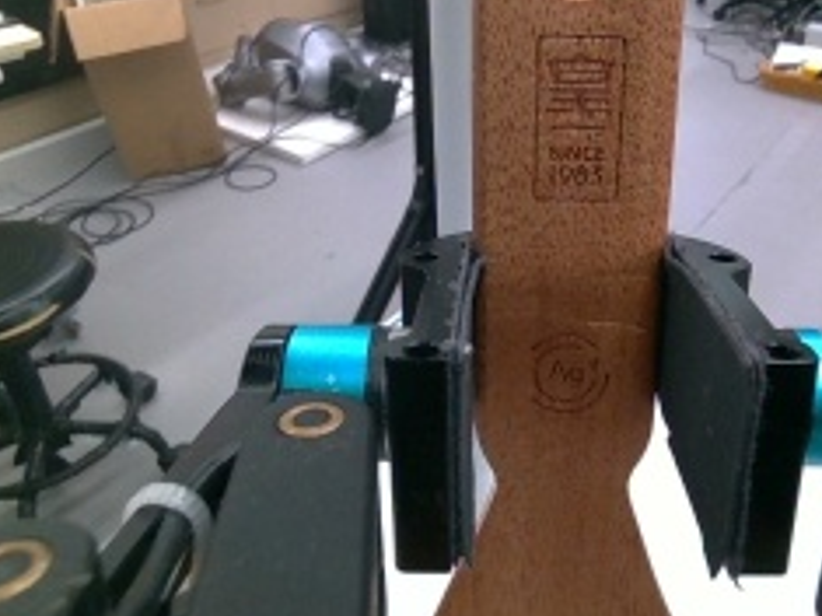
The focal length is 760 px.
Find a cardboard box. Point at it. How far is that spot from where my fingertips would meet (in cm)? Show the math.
Where the fingertips would meet: at (558, 313), depth: about 11.4 cm
Cardboard box: at (131, 29), depth: about 188.8 cm
Ahead = object depth - fingertip depth = 188.8 - 11.4 = 177.4 cm
Right of the fingertips: about -91.5 cm
Down from the fingertips: about -59.0 cm
Total distance = sqrt(ahead^2 + right^2 + down^2) = sqrt(177.4^2 + (-91.5)^2 + (-59.0)^2) = 208.1 cm
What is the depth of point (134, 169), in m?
2.19
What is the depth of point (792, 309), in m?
1.74
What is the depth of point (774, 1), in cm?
355.6
